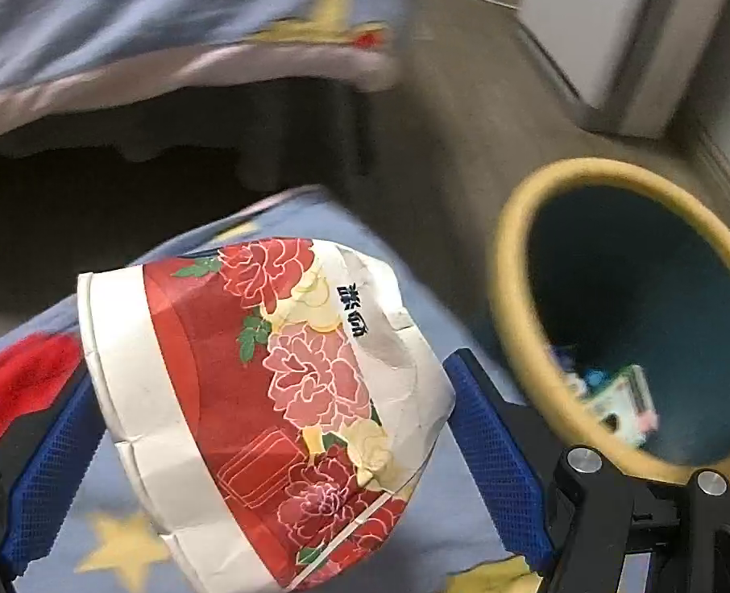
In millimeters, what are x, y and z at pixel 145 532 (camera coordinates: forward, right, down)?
(202, -98, 116)

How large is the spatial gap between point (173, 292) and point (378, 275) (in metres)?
0.050

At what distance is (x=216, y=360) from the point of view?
0.110 metres

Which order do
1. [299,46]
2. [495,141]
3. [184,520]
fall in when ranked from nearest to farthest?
[184,520] < [299,46] < [495,141]

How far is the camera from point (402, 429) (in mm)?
114

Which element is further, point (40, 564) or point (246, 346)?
point (40, 564)

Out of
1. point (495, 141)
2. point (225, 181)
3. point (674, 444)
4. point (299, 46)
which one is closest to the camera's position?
point (299, 46)

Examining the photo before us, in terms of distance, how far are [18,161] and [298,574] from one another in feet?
2.493

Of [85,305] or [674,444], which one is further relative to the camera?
[674,444]

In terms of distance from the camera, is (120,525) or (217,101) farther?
(217,101)

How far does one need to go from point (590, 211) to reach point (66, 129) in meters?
0.496

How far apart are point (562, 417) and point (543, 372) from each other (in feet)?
0.086

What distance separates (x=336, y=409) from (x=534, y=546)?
0.183 ft

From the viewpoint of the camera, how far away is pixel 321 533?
0.106 metres

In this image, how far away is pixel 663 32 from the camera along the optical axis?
672 millimetres

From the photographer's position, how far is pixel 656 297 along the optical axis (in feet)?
1.371

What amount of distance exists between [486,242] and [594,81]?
43.1cm

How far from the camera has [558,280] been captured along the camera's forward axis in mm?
440

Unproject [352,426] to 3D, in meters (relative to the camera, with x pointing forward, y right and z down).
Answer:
(0.112, -0.002, 0.030)

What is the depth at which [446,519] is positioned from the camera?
0.751 feet

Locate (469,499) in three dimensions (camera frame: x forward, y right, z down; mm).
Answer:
(236, 56, 104)

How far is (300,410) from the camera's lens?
4.38 inches

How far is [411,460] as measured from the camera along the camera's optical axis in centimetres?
11.4
